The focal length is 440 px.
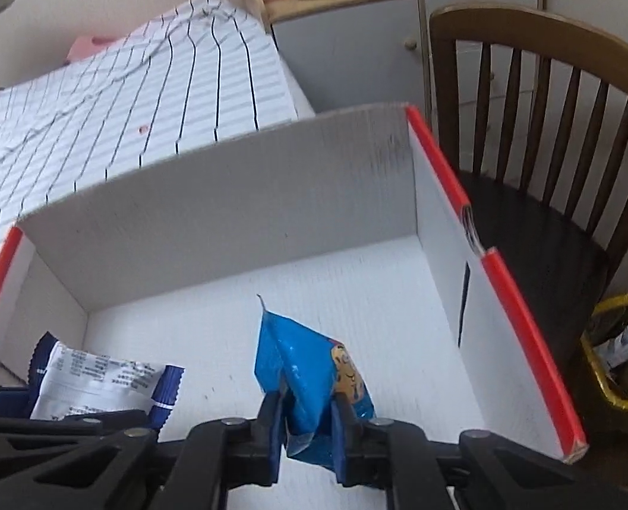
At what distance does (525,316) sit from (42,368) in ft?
0.712

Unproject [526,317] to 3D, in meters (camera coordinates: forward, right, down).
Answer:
(0.145, 0.076, 0.021)

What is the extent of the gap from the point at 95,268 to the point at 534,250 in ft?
2.162

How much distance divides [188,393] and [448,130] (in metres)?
0.742

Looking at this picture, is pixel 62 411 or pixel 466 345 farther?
pixel 466 345

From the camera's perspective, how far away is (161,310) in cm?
32.3

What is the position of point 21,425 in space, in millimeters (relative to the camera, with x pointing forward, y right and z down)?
(117, -99, 55)

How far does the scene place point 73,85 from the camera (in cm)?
77.9

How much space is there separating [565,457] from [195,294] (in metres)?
0.275

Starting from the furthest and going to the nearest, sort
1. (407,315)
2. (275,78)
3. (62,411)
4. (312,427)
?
(275,78) → (407,315) → (62,411) → (312,427)

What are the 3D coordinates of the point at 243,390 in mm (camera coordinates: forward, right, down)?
(266, -45, 85)

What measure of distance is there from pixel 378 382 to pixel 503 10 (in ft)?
2.117

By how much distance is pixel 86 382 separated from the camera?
188 mm

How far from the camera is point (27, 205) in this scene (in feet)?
1.634

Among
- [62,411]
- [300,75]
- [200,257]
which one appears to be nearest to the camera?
[62,411]

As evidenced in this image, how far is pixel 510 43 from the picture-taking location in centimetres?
62.8

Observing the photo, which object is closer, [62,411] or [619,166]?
[62,411]

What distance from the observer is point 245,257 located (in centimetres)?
32.1

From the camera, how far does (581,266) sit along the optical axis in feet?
2.117

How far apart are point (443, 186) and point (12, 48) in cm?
118.0

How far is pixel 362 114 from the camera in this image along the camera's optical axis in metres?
0.253

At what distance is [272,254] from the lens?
1.057ft
